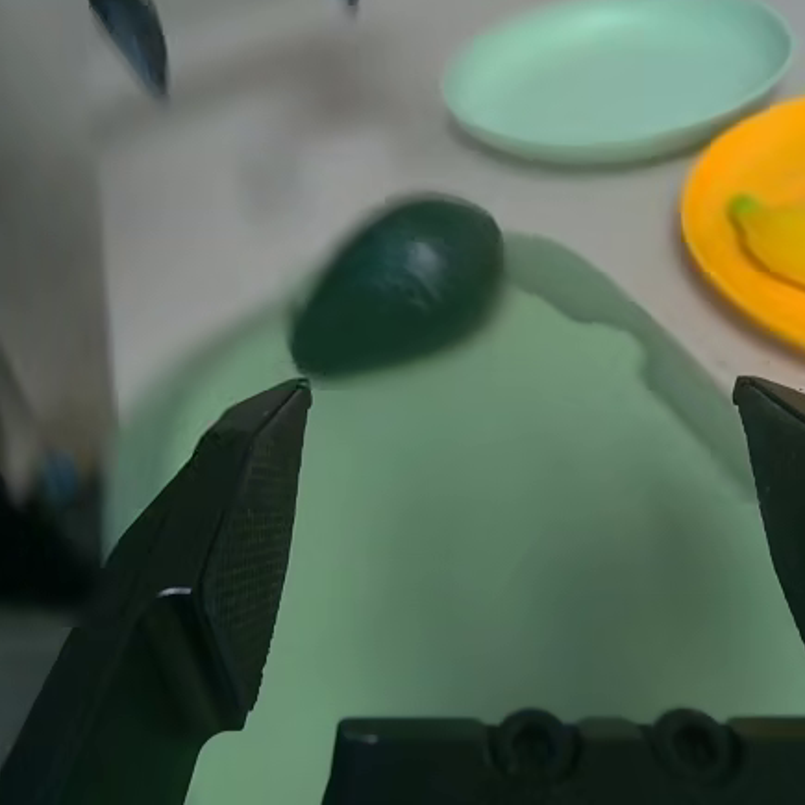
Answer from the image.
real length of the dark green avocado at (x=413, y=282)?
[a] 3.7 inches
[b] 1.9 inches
[a] 3.7 inches
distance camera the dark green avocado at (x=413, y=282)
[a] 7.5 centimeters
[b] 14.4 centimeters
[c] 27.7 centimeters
[c] 27.7 centimeters
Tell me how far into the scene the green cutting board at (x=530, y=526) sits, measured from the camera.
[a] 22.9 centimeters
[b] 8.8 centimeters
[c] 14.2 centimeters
[a] 22.9 centimeters
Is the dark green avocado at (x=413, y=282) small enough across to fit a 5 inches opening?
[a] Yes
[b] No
[a] Yes
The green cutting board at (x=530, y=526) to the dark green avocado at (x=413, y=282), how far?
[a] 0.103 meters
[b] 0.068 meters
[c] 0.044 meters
[a] 0.103 meters
